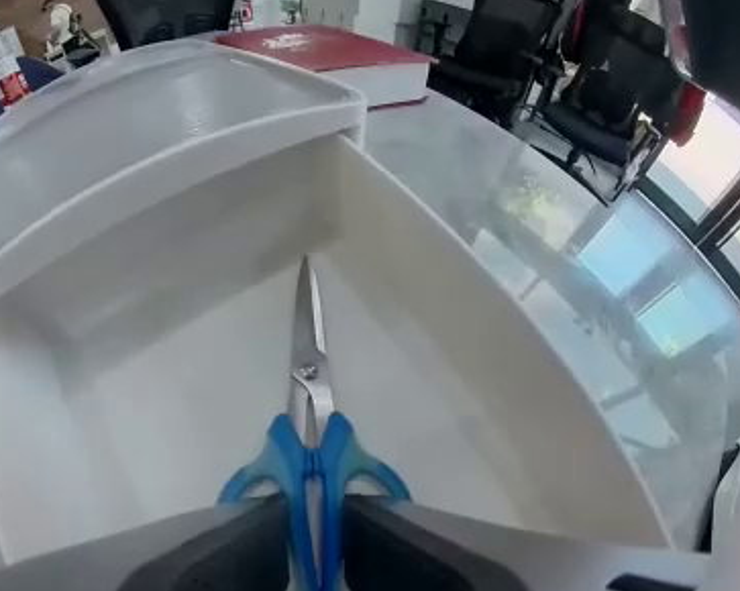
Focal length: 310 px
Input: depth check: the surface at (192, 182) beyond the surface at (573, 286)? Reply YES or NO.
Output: NO
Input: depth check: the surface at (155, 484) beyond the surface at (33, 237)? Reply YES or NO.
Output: YES
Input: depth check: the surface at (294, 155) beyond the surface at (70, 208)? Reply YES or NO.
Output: YES
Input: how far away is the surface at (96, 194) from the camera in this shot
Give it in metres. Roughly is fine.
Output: 0.07 m
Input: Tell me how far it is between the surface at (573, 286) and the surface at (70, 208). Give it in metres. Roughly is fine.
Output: 0.28 m
